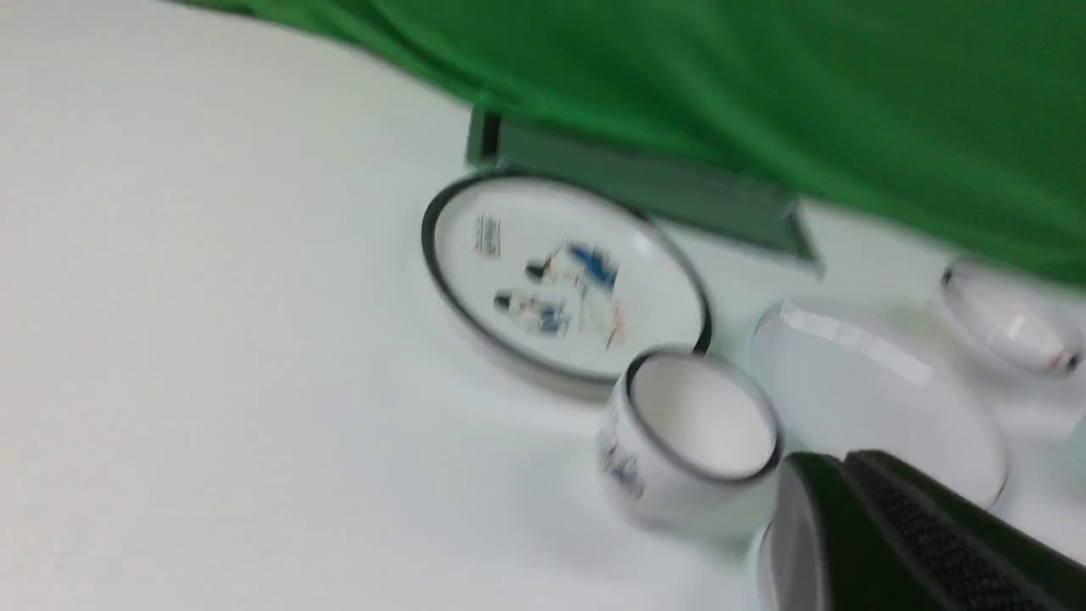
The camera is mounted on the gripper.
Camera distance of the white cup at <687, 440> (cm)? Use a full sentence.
Relative to the camera, the white cup at <687, 440> sits at a depth of 38.5 cm.
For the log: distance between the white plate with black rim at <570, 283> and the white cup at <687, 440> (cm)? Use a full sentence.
Measured in 3D, the distance from the white plate with black rim at <570, 283> to the white cup at <687, 440> is 12.3 cm.
